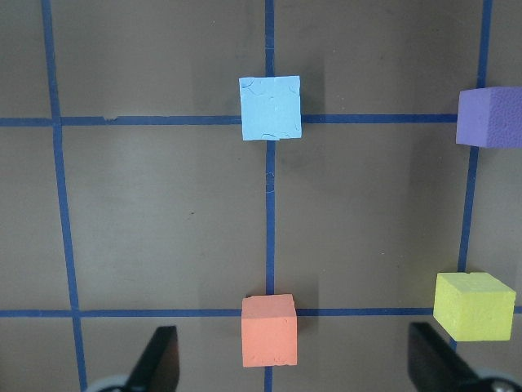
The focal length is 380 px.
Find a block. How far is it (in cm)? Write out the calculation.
Location: (474, 308)
Opposite edges: (474, 273), (474, 340)
Apparent size = 340 − 273 = 67 px
Real size ≈ 8.0 cm
Distance from the camera = focal length × real size / apparent size = 380 × 8.0 / 67 = 45.4 cm
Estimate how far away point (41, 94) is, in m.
0.428
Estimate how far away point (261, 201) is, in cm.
45.3
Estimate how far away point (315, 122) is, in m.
0.436
